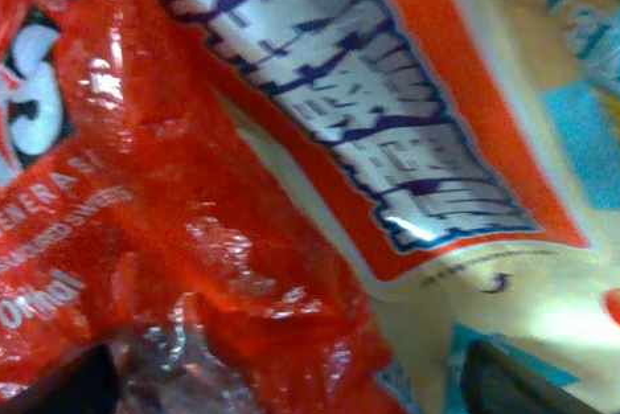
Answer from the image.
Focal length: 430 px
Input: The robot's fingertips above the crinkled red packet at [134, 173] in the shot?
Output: no
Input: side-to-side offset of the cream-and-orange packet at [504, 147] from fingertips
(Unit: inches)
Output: 1.3 to the right
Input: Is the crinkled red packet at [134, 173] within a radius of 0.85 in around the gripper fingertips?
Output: no
